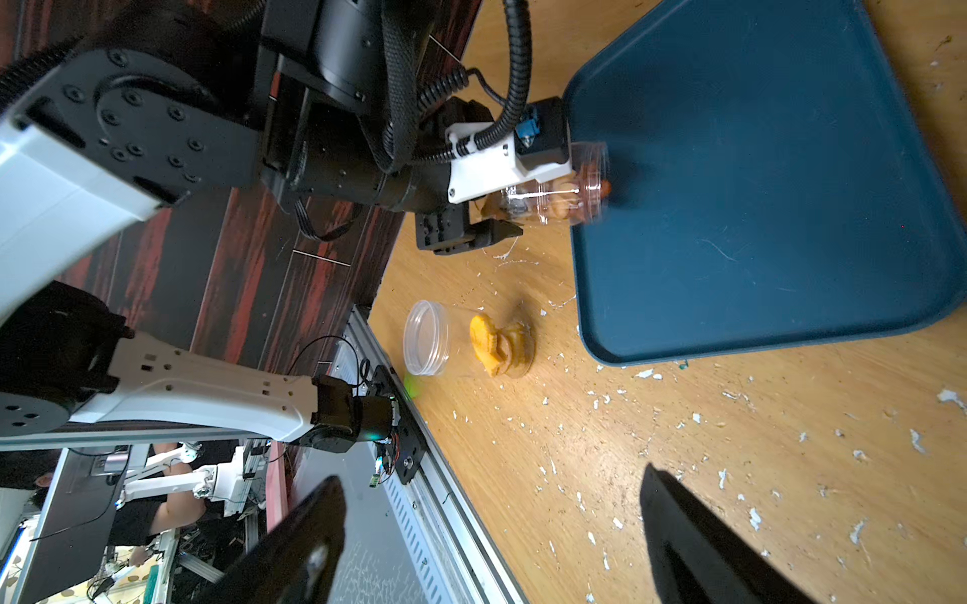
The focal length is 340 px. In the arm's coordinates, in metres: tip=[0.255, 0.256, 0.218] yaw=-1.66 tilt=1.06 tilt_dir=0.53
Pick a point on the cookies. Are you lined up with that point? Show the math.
Cookies: pixel (565, 209)
Going straight down, the gripper lands at: (711, 452)
Offset right in the picture ≈ -0.048 m
Offset up in the picture ≈ 0.165 m
Picture right, in the arm's axes = (cos(yaw), sin(yaw)) = (cos(-1.66), sin(-1.66)) = (-0.089, -0.996)
Picture up, in the arm's axes = (-sin(yaw), cos(yaw)) = (0.996, -0.089)
Move = offset right * picture right + offset up * picture up = -0.048 * (-0.089, -0.996) + 0.165 * (0.996, -0.089) = (0.169, 0.033) m
New position = tip + move = (0.255, 0.256) + (0.169, 0.033) = (0.424, 0.289) m
Distance to move = sqrt(0.169^2 + 0.033^2) = 0.172 m
Lined up (within 0.02 m)? 0.172 >= 0.02, so no
